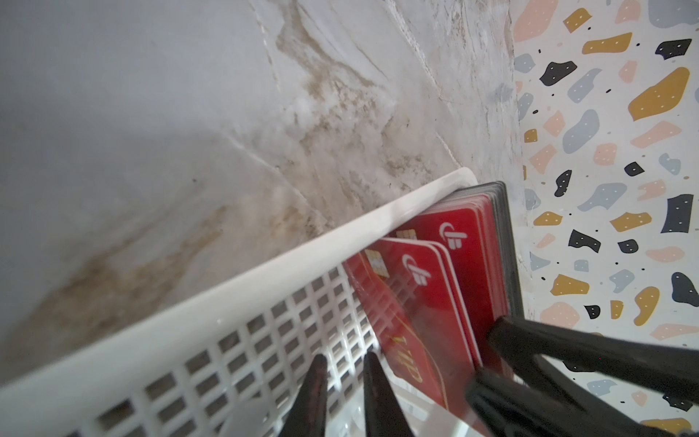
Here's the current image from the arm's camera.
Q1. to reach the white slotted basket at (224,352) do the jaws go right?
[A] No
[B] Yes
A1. [A] No

